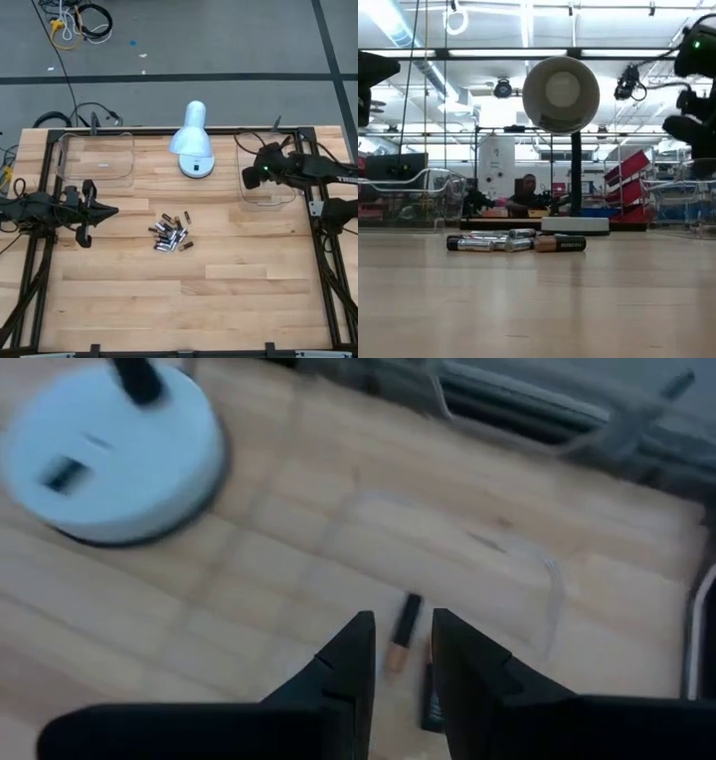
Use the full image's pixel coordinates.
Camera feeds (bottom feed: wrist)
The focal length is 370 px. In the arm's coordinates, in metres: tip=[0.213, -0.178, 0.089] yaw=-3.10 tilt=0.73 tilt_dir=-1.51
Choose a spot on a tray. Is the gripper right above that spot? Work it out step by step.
Tray: at (470, 583)
Going straight down, the gripper lands at: (383, 657)
Offset right in the picture ≈ 0.052 m
Offset up in the picture ≈ 0.045 m
Picture right, in the arm's axes = (cos(yaw), sin(yaw)) = (cos(-3.10), sin(-3.10)) = (-0.999, -0.042)
Picture up, in the arm's axes = (-sin(yaw), cos(yaw)) = (0.042, -0.999)
Move = offset right · picture right + offset up · picture up = 0.052 · (-0.999, -0.042) + 0.045 · (0.042, -0.999) = (-0.050, -0.047) m
Target = tip + move = (0.213, -0.178) + (-0.050, -0.047) = (0.163, -0.225) m
Distance to move = √((-0.050)² + (-0.047)²) = 0.069 m
Lined up (within 0.02 m)? 0.069 ≥ 0.02, so no
